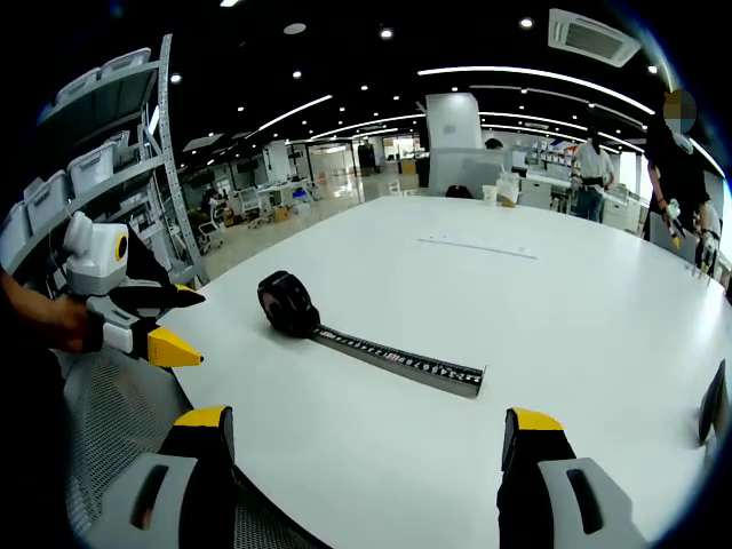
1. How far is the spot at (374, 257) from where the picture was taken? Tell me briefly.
The spot at (374, 257) has a depth from the camera of 0.521 metres.
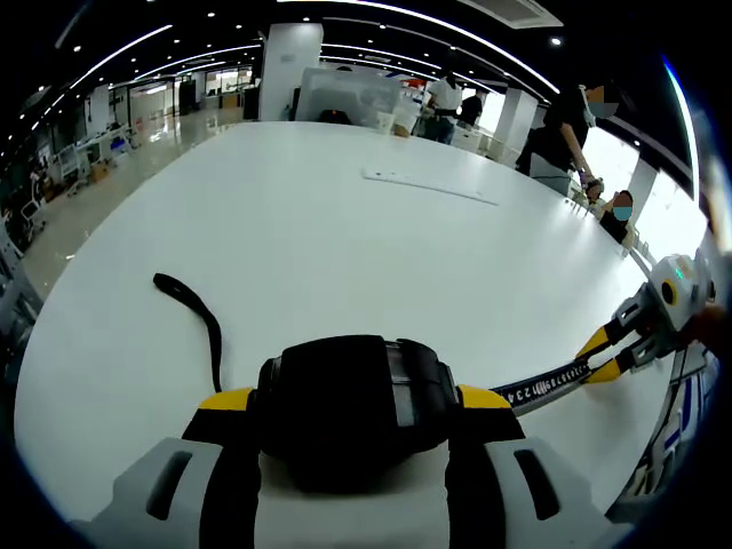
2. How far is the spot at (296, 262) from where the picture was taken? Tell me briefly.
The spot at (296, 262) has a depth from the camera of 0.225 metres.
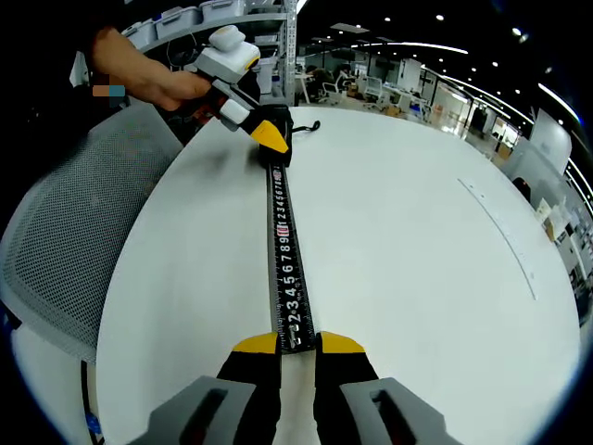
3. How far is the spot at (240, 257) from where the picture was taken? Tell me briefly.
The spot at (240, 257) has a depth from the camera of 0.163 metres.
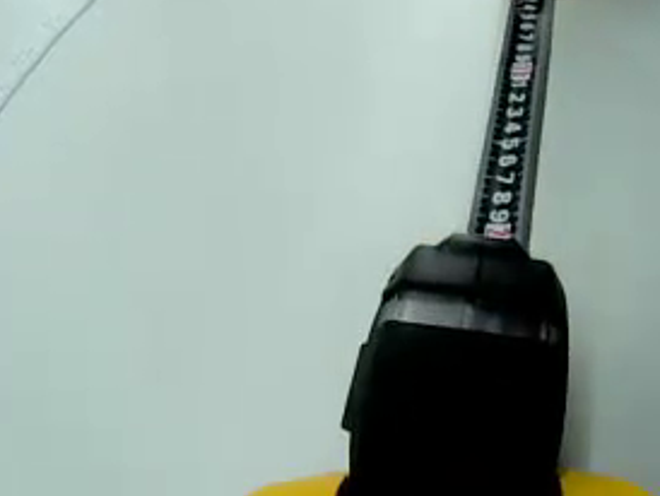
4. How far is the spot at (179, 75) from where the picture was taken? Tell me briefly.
The spot at (179, 75) has a depth from the camera of 0.301 metres.
